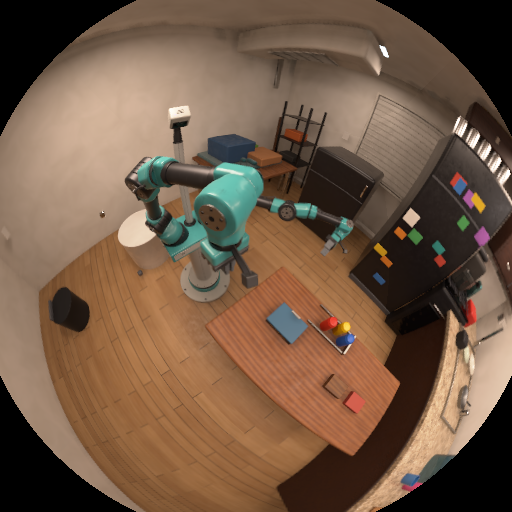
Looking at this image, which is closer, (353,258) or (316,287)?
(316,287)

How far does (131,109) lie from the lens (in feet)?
3.350

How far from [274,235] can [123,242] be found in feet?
6.059

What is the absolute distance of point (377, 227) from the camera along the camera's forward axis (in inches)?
97.38

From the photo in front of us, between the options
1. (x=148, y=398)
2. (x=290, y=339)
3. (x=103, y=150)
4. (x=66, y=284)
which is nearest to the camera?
(x=290, y=339)

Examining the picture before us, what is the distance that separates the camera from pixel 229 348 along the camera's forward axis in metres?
0.740

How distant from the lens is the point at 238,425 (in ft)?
3.159

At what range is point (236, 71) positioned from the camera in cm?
136.5

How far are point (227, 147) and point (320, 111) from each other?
1.925 m

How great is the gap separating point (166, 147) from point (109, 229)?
1.454 m

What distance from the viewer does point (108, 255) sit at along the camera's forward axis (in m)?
1.718

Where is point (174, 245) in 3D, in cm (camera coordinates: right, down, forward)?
(-50.3, -6.5, 96.8)

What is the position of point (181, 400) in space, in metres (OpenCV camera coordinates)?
(-0.665, 1.289, 1.026)

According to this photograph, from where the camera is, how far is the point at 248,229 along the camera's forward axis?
2.276 meters

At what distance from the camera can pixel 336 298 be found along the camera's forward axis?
1839mm

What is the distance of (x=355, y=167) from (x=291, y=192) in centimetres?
161.7

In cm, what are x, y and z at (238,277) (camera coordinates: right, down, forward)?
(-19.1, 23.5, 184.4)

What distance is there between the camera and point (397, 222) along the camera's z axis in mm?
1232

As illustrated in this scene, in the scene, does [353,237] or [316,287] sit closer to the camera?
[316,287]

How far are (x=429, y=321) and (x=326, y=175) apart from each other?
2121 millimetres

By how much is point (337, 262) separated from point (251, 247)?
1195mm

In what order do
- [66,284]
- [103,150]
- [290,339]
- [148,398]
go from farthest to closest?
[66,284]
[103,150]
[148,398]
[290,339]

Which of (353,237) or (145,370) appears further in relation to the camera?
(353,237)
